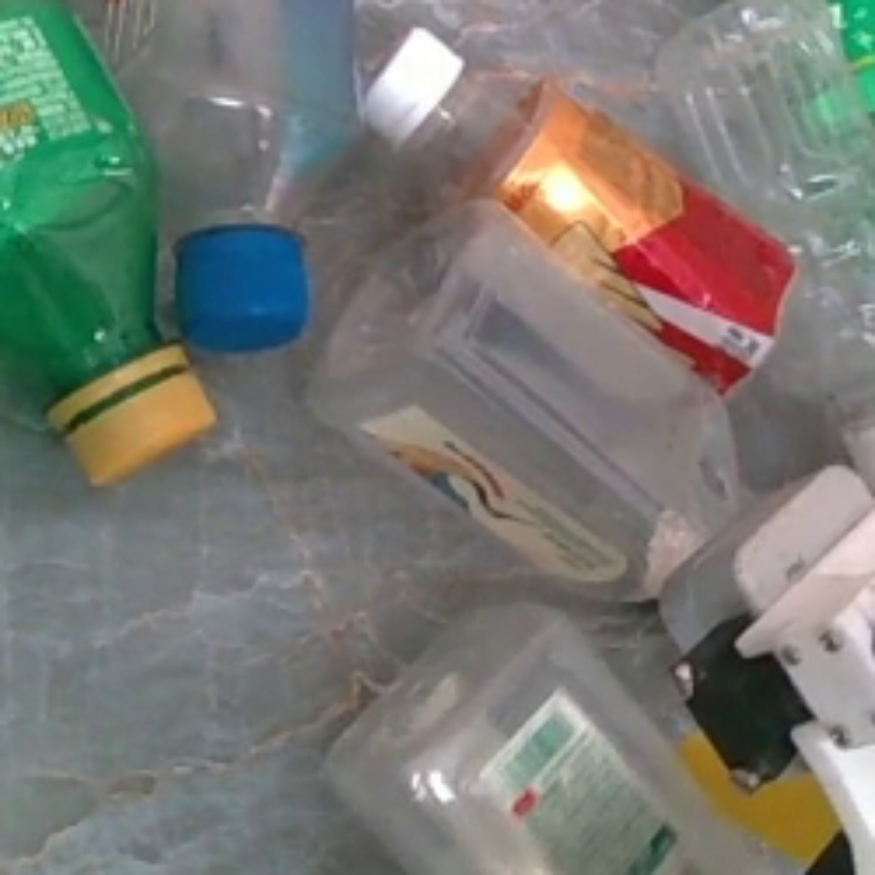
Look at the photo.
Question: Hey, quick question: would the yellow-orange cap at (134, 414) be too wide for the gripper if the fingers open to 0.046 m?
Answer: No.

Question: Does the yellow-orange cap at (134, 414) need to be pushed right or left to be horizontally centred in the photo?
Answer: right

